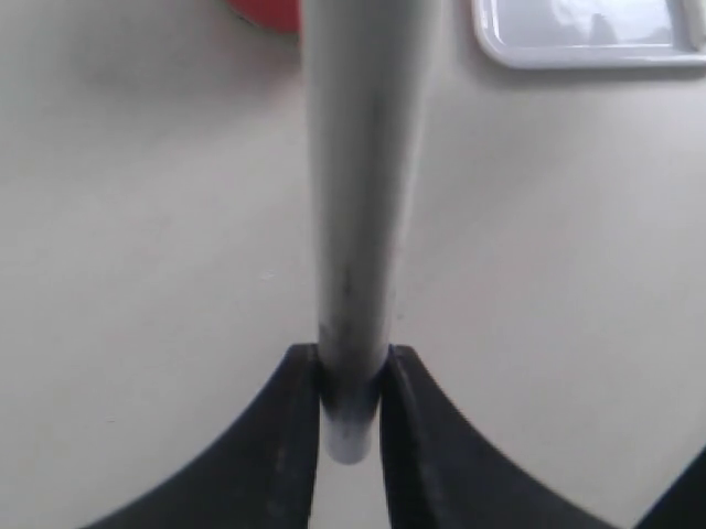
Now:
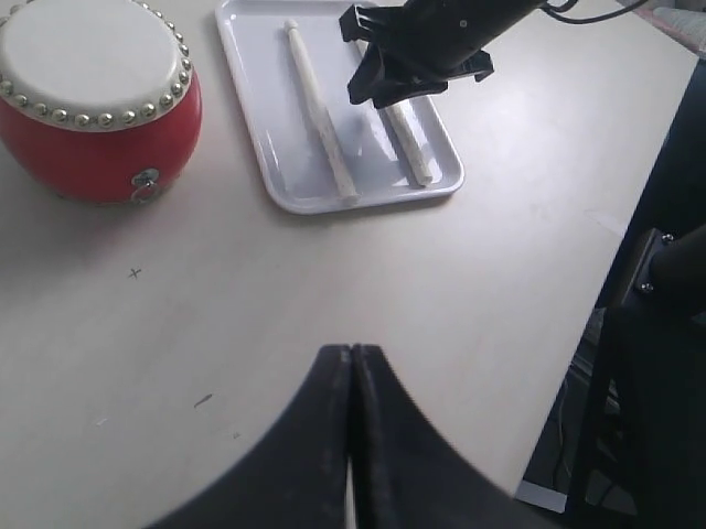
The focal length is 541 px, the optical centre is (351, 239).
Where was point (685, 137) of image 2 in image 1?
out of view
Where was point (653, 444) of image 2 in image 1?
out of view
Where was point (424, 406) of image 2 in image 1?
[625, 334]
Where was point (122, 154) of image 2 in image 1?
out of view
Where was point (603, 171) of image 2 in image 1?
out of view
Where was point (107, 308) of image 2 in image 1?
[280, 158]
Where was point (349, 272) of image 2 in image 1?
[561, 155]
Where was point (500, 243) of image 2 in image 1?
out of view
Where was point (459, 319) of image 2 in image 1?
[696, 236]
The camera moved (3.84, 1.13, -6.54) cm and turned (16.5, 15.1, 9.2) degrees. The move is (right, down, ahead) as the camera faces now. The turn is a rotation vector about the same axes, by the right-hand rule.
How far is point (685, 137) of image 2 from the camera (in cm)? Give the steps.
In image 1: out of view, so can't triangulate
Depth by eye ≈ 72.0 cm
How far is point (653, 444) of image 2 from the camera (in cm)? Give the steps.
In image 1: out of view, so can't triangulate
Depth by eye ≈ 46.2 cm
